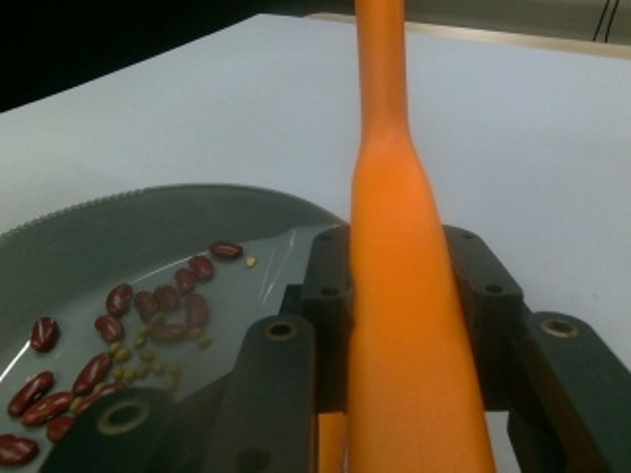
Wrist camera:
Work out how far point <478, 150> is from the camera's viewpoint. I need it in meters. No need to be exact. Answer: Around 0.24 metres.
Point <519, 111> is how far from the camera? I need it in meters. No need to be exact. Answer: 0.27 metres from the camera.
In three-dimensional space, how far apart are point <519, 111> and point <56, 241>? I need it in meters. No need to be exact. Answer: Best guess: 0.27 metres.
